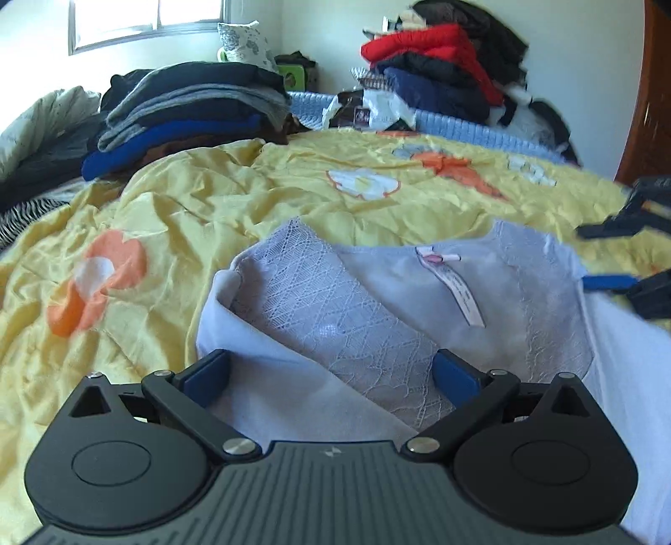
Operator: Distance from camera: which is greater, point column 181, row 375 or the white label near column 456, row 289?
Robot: the white label near column 456, row 289
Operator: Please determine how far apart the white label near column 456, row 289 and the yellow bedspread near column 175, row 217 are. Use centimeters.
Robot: 19 cm
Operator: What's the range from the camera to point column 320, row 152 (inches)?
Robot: 13 in
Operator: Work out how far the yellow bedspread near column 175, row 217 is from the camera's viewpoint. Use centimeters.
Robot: 20 cm
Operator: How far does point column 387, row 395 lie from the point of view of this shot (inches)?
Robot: 5 in
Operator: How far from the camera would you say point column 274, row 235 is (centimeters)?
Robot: 19 cm
